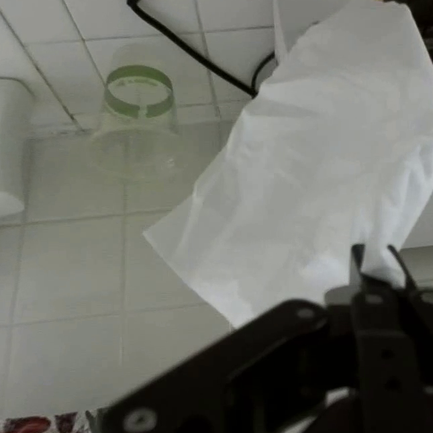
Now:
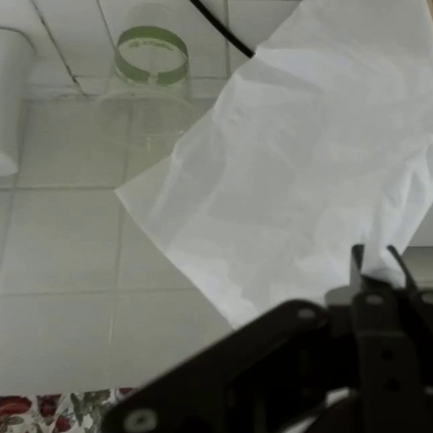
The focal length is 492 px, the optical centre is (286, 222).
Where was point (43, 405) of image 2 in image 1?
[61, 424]
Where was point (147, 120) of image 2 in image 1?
[142, 149]
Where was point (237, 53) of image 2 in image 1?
[221, 81]
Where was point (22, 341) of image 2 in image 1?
[40, 365]
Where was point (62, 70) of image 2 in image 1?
[60, 110]
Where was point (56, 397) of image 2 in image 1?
[73, 415]
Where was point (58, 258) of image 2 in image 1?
[68, 286]
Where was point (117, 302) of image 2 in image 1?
[124, 323]
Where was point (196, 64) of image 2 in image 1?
[180, 94]
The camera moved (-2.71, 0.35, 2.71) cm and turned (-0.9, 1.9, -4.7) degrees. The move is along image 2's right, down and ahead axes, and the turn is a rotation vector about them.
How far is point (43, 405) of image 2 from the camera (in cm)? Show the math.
Same point in image 1: (61, 424)
Lens distortion: small
Corrected for the turn = (61, 424) rotated by (0.9, -1.9, 4.7) degrees = (27, 398)
Disparity in x = 27 - 43 = -16 px
Pixels from centre = 27 - 286 = -259 px
Depth = (focal length × move right - pixels from centre × move ahead) / disparity = (492 × (-2.71) - (-259) × 2.71) / (-16) = (-1333.32 - (-701.89)) / (-16) = -631.43 / (-16) = 39.5 cm
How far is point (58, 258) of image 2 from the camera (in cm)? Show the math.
Same point in image 1: (68, 286)
Lens distortion: small
Corrected for the turn = (68, 286) rotated by (0.9, -1.9, 4.7) degrees = (44, 260)
Disparity in x = 44 - 58 = -14 px
Pixels from centre = 44 - 286 = -242 px
Depth = (focal length × move right - pixels from centre × move ahead) / disparity = (492 × (-2.71) - (-242) × 2.71) / (-14) = (-1333.32 - (-655.82)) / (-14) = -677.5 / (-14) = 48.4 cm
